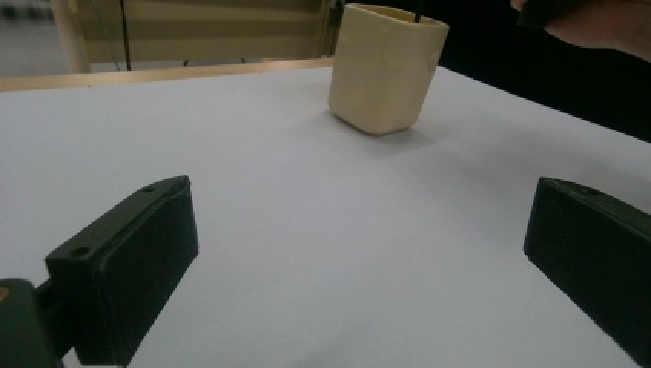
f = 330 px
What depth does the camera see the surface at x=246, y=244 at?
roughly 19.8 cm
Tell me whether the surface at x=142, y=118 is closer to the camera than the surface at x=513, y=313. Yes or no?
no
Who is nearer to the camera, the surface at x=298, y=295 or the surface at x=140, y=92?
the surface at x=298, y=295
Looking at this photo, what's the depth of the surface at x=303, y=324?
roughly 16.3 cm
Distance of the surface at x=137, y=328 from the lens?
roughly 6.7 cm
